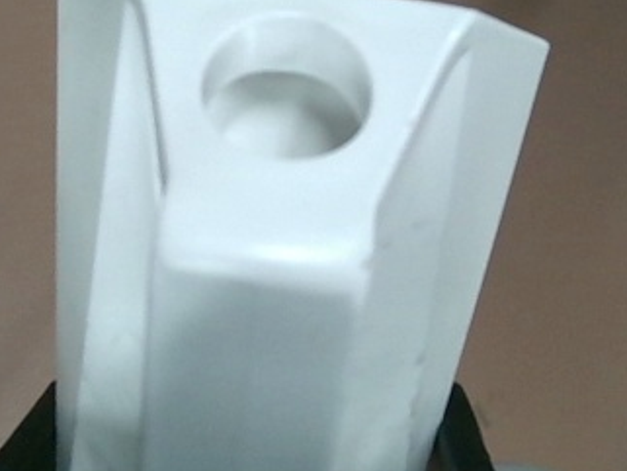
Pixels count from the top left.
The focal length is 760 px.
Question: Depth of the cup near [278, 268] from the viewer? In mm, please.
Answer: 104 mm

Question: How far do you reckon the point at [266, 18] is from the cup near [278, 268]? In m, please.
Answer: 0.041 m

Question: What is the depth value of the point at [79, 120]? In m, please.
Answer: 0.131 m

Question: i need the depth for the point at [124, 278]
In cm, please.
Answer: 12.0 cm

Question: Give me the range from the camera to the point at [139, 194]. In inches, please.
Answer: 4.5 in

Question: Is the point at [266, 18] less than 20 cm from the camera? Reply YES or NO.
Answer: YES

